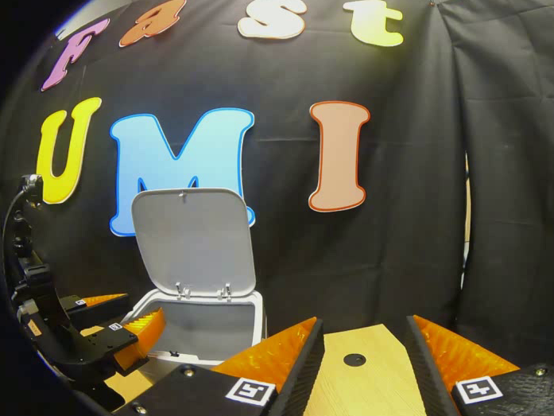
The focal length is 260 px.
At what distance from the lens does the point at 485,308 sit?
1.401ft

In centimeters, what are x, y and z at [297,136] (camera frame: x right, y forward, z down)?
(3.9, 55.4, -18.2)

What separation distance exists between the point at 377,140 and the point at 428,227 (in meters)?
0.297

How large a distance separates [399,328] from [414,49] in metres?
0.994

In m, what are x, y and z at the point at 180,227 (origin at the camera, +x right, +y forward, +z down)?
(-0.150, 0.365, 0.030)

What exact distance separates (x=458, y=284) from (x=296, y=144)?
599mm

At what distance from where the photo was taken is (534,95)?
29.2cm

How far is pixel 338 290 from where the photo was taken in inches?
24.94

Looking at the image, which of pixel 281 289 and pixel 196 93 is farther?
pixel 281 289

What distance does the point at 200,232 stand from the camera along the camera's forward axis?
367 mm

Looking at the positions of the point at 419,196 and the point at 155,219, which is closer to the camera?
the point at 155,219

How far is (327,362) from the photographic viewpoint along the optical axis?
508 millimetres

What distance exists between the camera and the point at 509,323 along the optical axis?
1.161 ft

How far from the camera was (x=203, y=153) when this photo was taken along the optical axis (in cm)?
52.2

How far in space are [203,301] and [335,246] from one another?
366 mm

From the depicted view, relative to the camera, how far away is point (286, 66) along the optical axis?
544 mm
